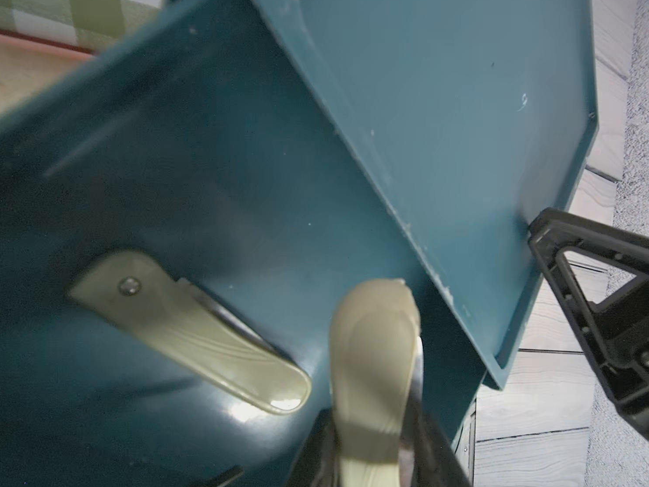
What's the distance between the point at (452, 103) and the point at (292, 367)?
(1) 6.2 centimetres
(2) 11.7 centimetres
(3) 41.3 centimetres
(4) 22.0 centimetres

2

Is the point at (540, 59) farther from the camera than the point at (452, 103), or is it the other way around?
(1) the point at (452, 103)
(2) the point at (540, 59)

2

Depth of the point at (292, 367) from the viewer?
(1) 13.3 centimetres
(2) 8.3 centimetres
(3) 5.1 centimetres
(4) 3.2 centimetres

1

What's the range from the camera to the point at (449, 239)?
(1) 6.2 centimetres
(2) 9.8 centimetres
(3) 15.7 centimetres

2

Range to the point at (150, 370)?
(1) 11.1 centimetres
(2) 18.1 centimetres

1

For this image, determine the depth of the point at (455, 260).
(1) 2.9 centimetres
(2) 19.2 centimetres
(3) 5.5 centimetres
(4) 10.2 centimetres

4

